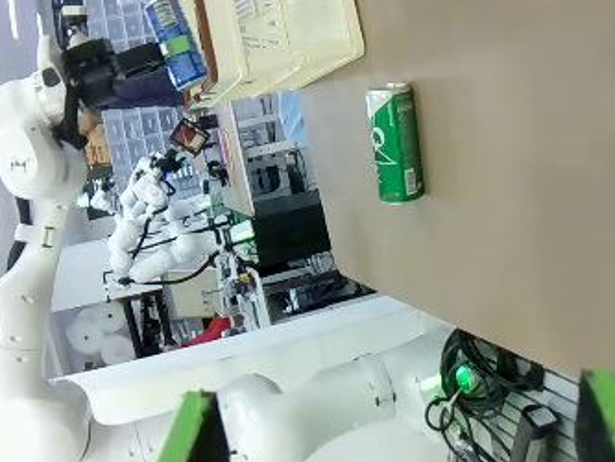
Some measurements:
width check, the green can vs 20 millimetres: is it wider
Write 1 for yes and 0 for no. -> 1
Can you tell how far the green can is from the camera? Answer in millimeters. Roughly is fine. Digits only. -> 712
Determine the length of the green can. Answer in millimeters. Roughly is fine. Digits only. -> 131
